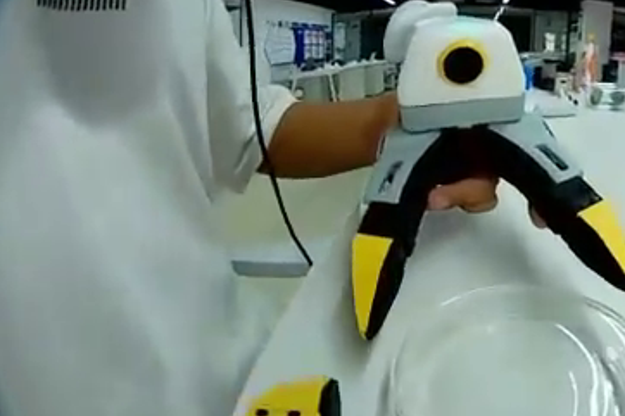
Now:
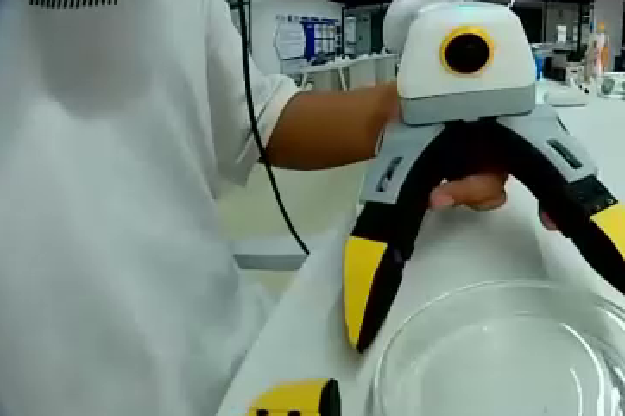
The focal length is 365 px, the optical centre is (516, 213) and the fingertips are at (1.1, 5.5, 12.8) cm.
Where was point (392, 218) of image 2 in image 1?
[395, 217]
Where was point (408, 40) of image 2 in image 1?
[407, 52]
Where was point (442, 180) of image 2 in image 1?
[437, 184]
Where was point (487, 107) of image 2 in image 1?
[480, 115]
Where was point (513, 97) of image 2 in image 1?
[505, 105]
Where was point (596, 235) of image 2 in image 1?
[583, 229]
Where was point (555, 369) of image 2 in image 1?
[552, 367]
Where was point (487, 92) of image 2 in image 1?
[481, 101]
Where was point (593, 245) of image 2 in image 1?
[580, 239]
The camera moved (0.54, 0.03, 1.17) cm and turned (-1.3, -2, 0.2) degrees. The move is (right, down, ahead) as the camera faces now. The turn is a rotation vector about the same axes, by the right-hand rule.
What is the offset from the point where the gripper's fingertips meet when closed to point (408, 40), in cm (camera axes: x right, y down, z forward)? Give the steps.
Match in image 1: (407, 52)
Lens distortion: too large to triangulate
Depth by eye ≈ 17.0 cm
Right of the camera ≈ -5.7 cm
Down from the camera ≈ -9.1 cm
From the fingertips = (right, down, depth) - fingertips = (-5.7, -9.1, 17.0) - (1.1, 5.5, 12.8) = (-6.8, -14.6, 4.2) cm
If I closed now, would that point be between the fingertips? no
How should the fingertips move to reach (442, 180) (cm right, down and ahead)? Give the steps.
Match in image 1: (437, 184)
Lens distortion: small
Without the rotation = (437, 184) rotated by (1.3, 2, -0.2) degrees = (450, 176)
Parallax in x = 450 - 442 = 8 px, too small to triangulate
Depth by eye ≈ 21.4 cm
Right of the camera = (x - centre x) × depth / focal length = (442 - 516) × 21.4 / 365 = -4.3 cm
Down from the camera = (y - centre y) × depth / focal length = (180 - 213) × 21.4 / 365 = -1.9 cm
From the fingertips = (right, down, depth) - fingertips = (-4.3, -1.9, 21.4) - (1.1, 5.5, 12.8) = (-5.4, -7.4, 8.6) cm
If I closed now, would that point be between the fingertips? no
